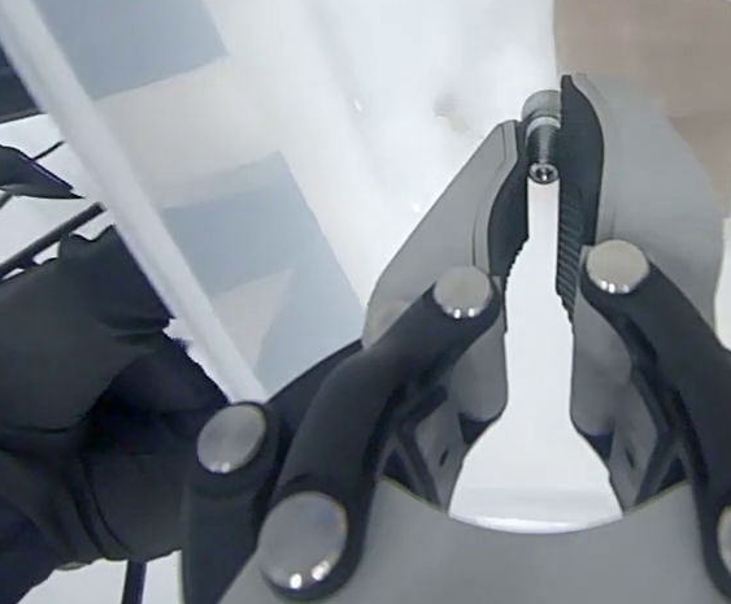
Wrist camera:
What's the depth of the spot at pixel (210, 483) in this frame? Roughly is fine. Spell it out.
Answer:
Eighty-two millimetres.
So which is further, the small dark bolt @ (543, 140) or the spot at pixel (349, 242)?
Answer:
The spot at pixel (349, 242).
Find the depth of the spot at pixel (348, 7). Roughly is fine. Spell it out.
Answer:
Two hundred three millimetres.
